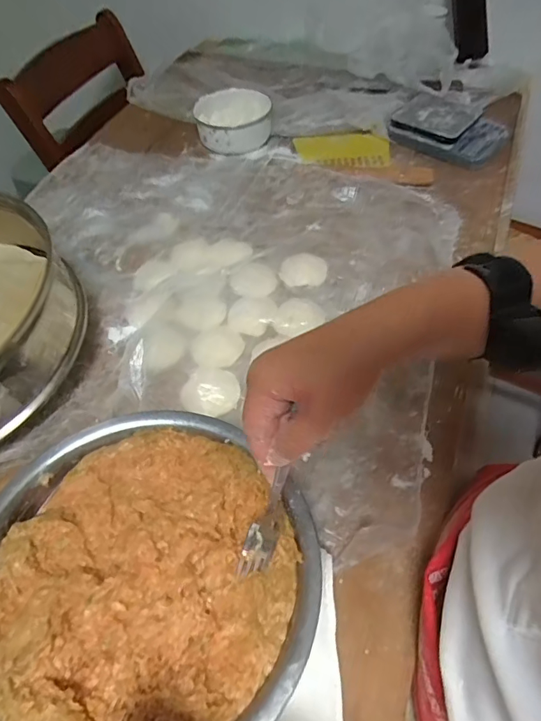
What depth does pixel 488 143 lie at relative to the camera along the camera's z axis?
792 mm

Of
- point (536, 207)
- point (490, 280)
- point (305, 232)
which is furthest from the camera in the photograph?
point (536, 207)

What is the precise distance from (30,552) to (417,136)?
0.826 metres

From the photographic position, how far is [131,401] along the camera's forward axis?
0.522 meters

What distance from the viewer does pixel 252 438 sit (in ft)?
0.988

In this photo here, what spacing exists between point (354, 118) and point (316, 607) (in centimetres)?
81.0

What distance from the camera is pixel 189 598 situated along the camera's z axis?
33.3cm

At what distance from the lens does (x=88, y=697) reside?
30.6 cm

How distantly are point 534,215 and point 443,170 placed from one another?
0.887 m

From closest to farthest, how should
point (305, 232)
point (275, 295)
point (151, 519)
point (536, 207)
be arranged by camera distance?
point (151, 519), point (275, 295), point (305, 232), point (536, 207)

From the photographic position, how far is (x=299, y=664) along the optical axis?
301 millimetres

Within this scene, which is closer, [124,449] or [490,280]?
[490,280]

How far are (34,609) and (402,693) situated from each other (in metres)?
0.295

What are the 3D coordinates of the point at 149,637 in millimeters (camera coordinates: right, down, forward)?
(-83, 190, 315)

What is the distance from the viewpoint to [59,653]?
31.9cm

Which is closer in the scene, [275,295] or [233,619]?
[233,619]

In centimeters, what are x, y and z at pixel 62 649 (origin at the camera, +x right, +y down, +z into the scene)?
(-14.5, 20.2, 32.1)

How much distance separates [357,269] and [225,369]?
0.251 m

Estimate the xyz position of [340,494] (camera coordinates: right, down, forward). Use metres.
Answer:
(0.072, 0.136, 0.467)

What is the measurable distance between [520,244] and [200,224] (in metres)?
0.959

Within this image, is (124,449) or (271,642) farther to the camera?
(124,449)

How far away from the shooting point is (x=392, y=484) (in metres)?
0.470

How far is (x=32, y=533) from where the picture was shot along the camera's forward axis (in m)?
0.365
